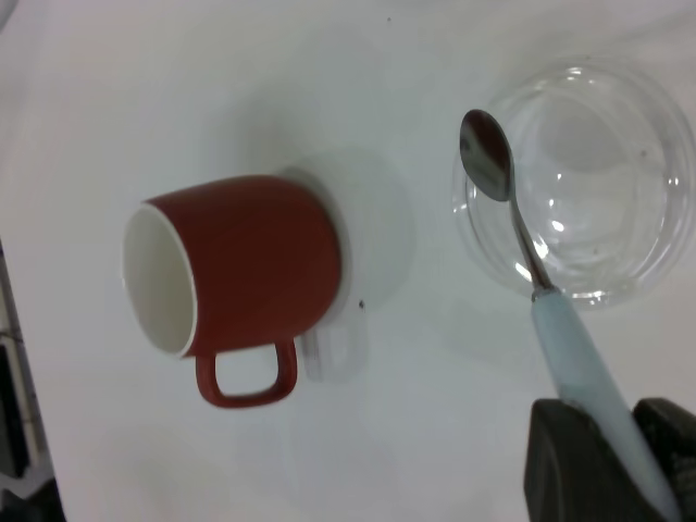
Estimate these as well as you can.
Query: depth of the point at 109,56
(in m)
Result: 0.505 m.
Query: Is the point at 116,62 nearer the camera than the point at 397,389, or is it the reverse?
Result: The point at 397,389.
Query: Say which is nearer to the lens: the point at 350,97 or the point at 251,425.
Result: The point at 350,97.
